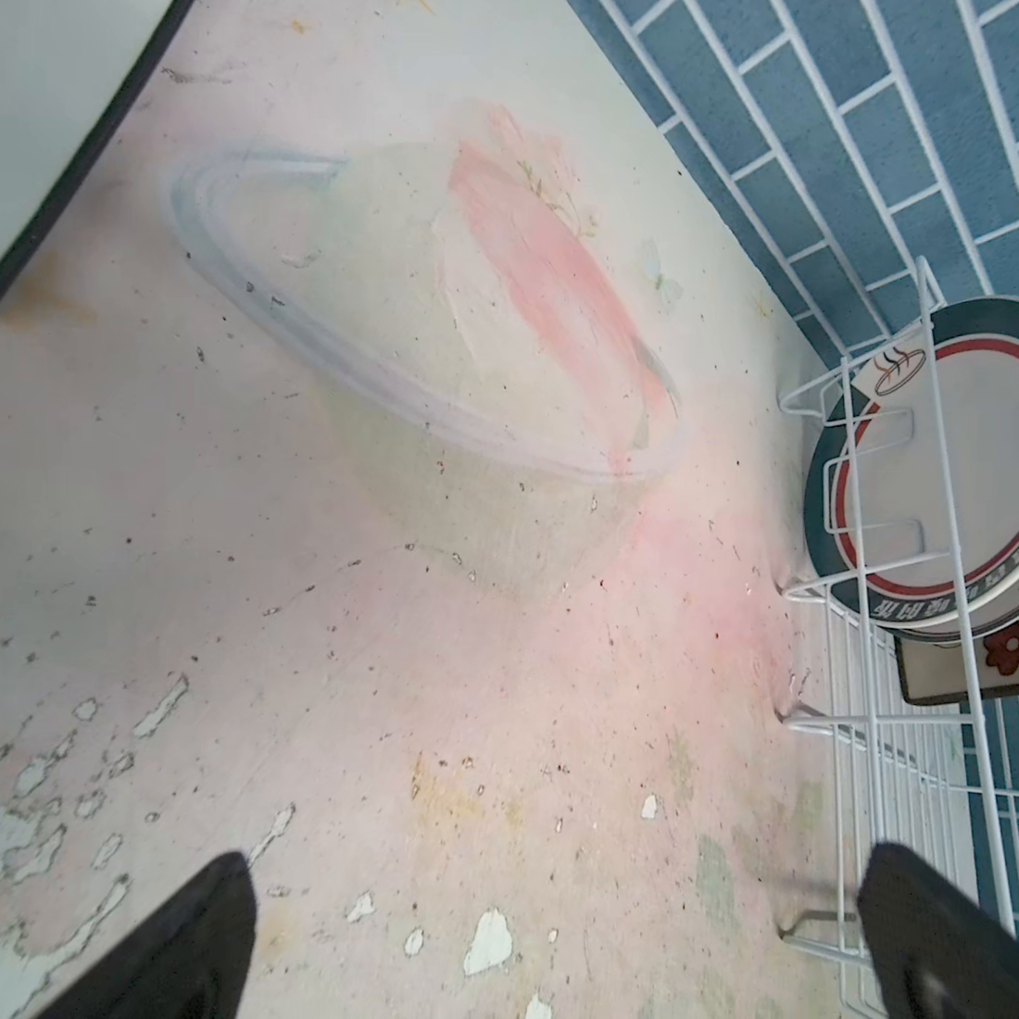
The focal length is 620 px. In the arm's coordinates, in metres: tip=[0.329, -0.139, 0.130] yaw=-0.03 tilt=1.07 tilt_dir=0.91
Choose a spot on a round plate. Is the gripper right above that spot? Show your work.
Round plate: at (1016, 364)
Going straight down, the gripper lands at: (249, 798)
Error right in the picture ≈ 0.325 m
Error up in the picture ≈ 0.197 m
Picture right, in the arm's axes = (cos(yaw), sin(yaw)) = (cos(-0.03), sin(-0.03)) = (1.000, -0.030)
Picture up, in the arm's axes = (-sin(yaw), cos(yaw)) = (0.030, 1.000)
Move = error right * picture right + error up * picture up = 0.325 * (1.000, -0.030) + 0.197 * (0.030, 1.000) = (0.331, 0.187) m
Target = tip + move = (0.329, -0.139) + (0.331, 0.187) = (0.660, 0.048) m
Length of the move = sqrt(0.331^2 + 0.187^2) = 0.380 m
Lined up (within 0.02 m)? 0.380 >= 0.02, so no
